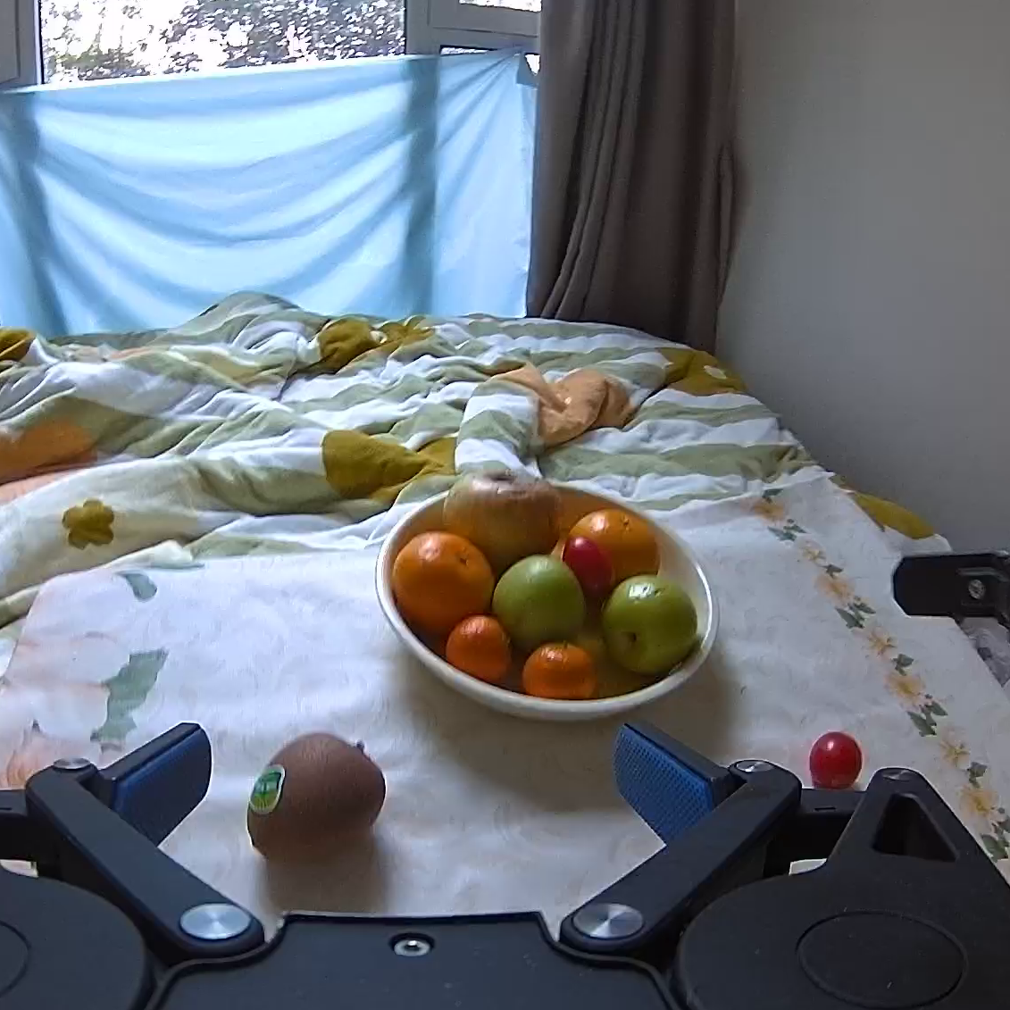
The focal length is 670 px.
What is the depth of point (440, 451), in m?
0.870
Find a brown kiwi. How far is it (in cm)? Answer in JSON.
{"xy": [320, 795], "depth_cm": 25.7}
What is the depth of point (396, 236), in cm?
139.8
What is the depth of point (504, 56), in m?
1.141
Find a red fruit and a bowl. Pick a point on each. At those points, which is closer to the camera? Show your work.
Red fruit: at (592, 569), depth: about 34.5 cm
Bowl: at (677, 561), depth: about 39.1 cm
Compare the depths: 34.5 < 39.1
Answer: red fruit
